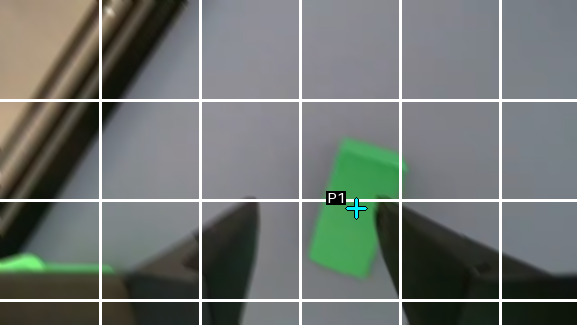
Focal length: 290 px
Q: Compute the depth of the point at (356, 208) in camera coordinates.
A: 12.9 centimetres
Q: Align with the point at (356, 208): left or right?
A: right
